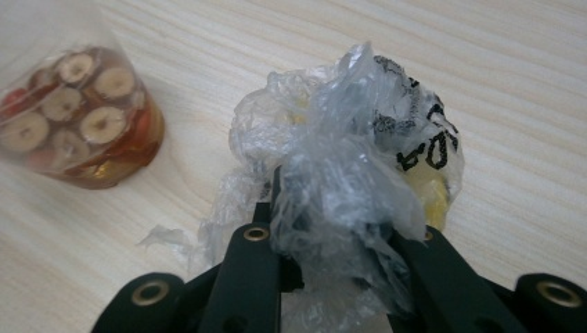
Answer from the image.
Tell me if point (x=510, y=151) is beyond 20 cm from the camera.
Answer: No
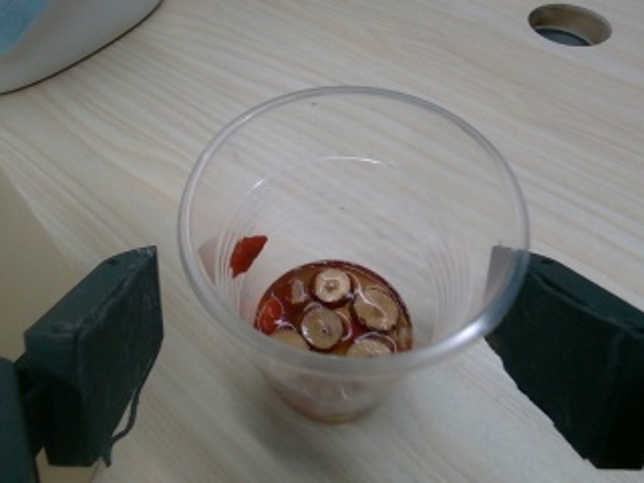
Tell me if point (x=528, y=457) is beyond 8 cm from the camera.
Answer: Yes
